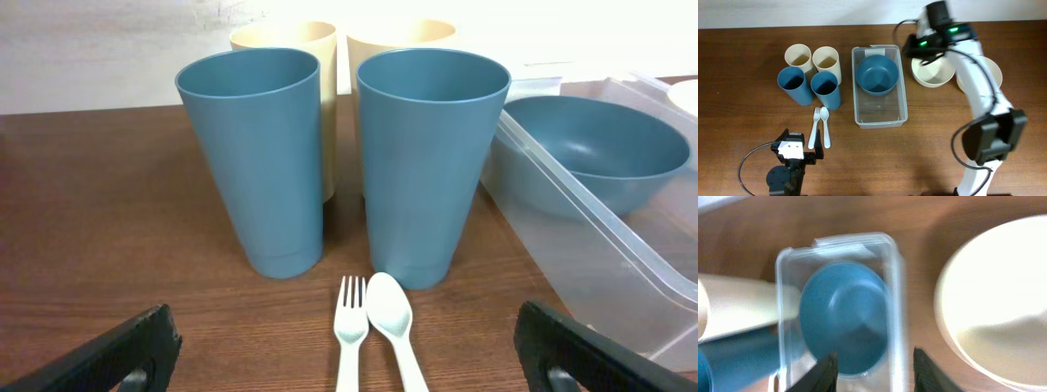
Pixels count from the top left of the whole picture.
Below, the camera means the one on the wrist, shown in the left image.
Sideways adjustment for the container @ (611, 250)?
[A] right 15.4 centimeters
[B] left 15.4 centimeters
-> [A]
In the approach direction, what's the distance between the fingertips and the container @ (611, 250)?
[A] 5.3 centimeters
[B] 10.1 centimeters
-> [B]
Say whether the arm needs to shift left or right to align with the bowl @ (594, 142).
[A] right
[B] left
-> [A]
How much more forward travel do the fingers need to be level with the bowl @ (594, 142)?
[A] 18.1 centimeters
[B] 31.6 centimeters
[C] 55.3 centimeters
-> [B]
